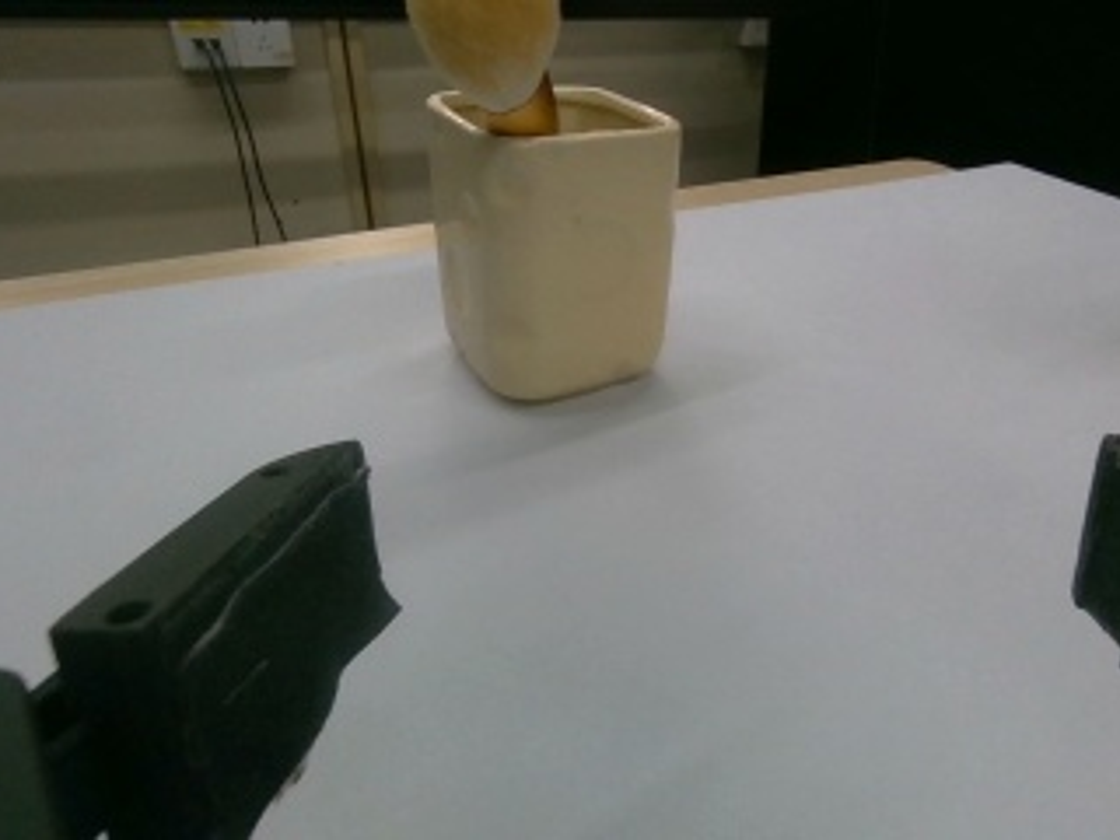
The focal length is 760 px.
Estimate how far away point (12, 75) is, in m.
1.089
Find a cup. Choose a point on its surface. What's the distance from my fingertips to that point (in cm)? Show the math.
Where the fingertips would meet: at (717, 470), depth ≈ 11.4 cm
Cup: at (558, 246), depth ≈ 27.7 cm
Forward = object depth - fingertip depth = 27.7 - 11.4 = 16.3 cm
Right of the fingertips ≈ -4.4 cm
Down from the fingertips ≈ -7.1 cm
Total distance = sqrt(forward^2 + right^2 + down^2) = sqrt(16.3^2 + (-4.4)^2 + (-7.1)^2) = 18.3 cm
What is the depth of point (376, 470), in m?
0.277
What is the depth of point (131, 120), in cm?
119.1
